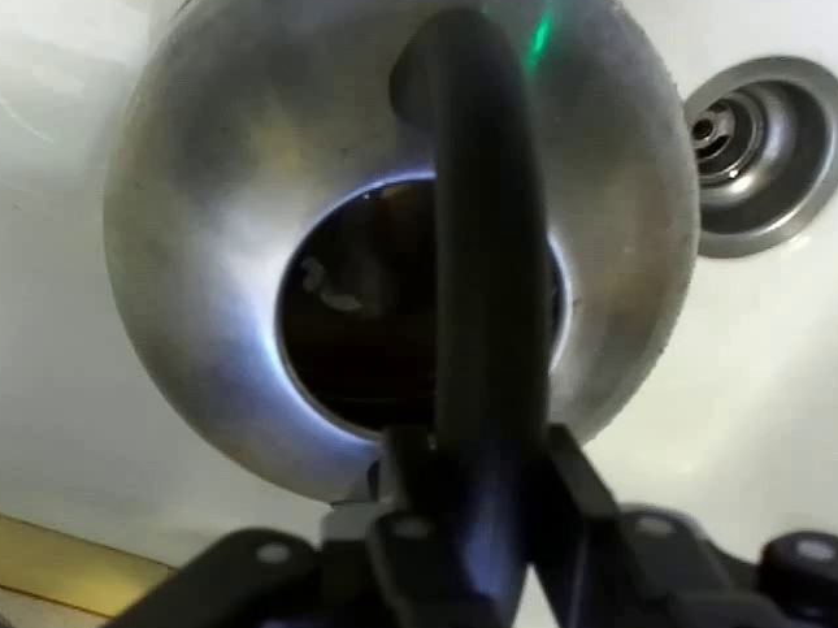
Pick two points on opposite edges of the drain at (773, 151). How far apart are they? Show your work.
Physical size: about 10.2 cm
Endpoints: (764, 58), (782, 241)
Size in pixels = sqrt((782 - 764)^2 + (241 - 58)^2) = 184 px
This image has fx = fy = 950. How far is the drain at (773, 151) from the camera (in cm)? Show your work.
Depth = focal length * physical size / size in pixels = 950 * 10.2 / 184 = 52.7 cm
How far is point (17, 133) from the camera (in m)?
0.463
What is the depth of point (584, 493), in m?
0.140
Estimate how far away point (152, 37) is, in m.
0.445
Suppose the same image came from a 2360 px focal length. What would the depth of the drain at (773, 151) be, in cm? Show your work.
Depth = focal length * physical size / size in pixels = 2360 * 10.2 / 184 = 130.8 cm
